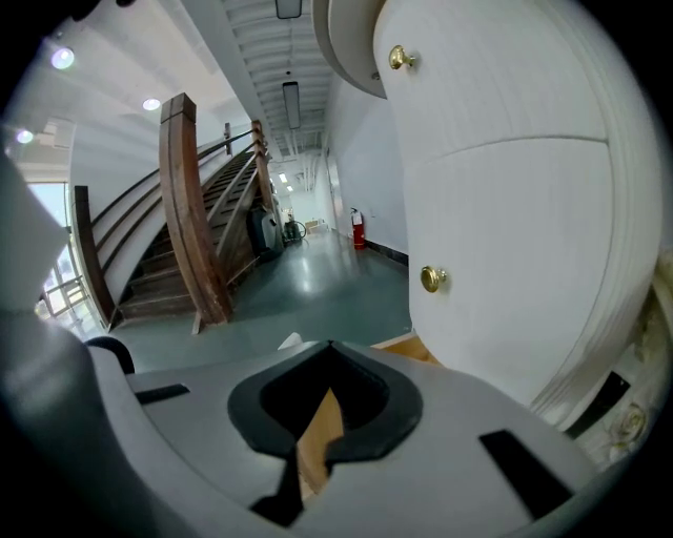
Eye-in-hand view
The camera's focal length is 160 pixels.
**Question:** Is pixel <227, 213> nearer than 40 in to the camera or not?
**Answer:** No

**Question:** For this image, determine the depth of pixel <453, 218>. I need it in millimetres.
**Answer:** 120

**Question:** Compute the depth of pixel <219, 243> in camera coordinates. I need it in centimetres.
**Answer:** 118.3

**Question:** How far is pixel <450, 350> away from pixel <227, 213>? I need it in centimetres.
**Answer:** 205.5

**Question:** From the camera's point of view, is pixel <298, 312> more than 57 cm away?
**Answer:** Yes

